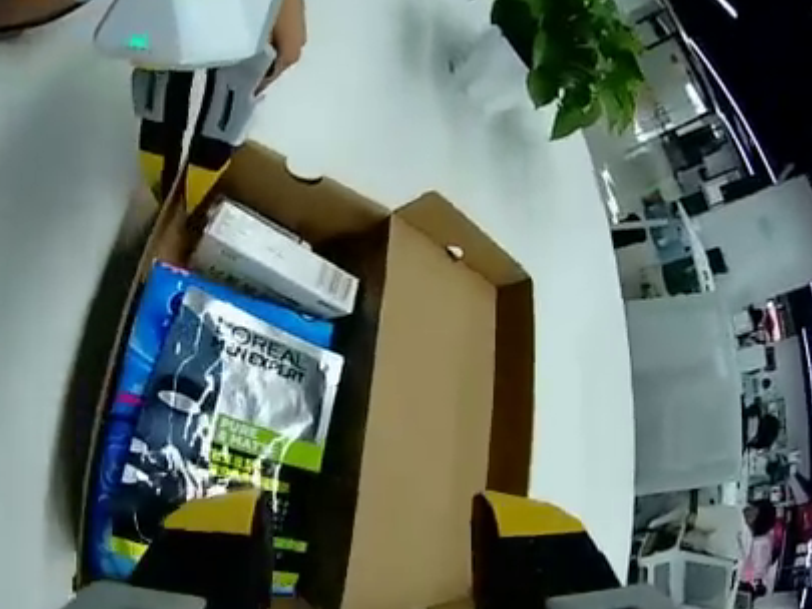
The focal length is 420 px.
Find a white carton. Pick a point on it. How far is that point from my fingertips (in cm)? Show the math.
Where the fingertips would meet: pixel (388, 479), depth ≈ 12.8 cm
White carton: pixel (241, 249), depth ≈ 26.9 cm
Ahead = object depth - fingertip depth = 26.9 - 12.8 = 14.1 cm
Right of the fingertips ≈ -8.4 cm
Down from the fingertips ≈ -9.3 cm
Distance = sqrt(ahead^2 + right^2 + down^2) = sqrt(14.1^2 + (-8.4)^2 + (-9.3)^2) = 18.9 cm
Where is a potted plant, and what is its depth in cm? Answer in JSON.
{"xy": [554, 13], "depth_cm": 44.5}
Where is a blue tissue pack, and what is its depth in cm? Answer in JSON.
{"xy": [167, 283], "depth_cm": 23.9}
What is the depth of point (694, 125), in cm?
381.2
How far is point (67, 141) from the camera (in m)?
0.27
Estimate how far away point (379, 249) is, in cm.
31.3
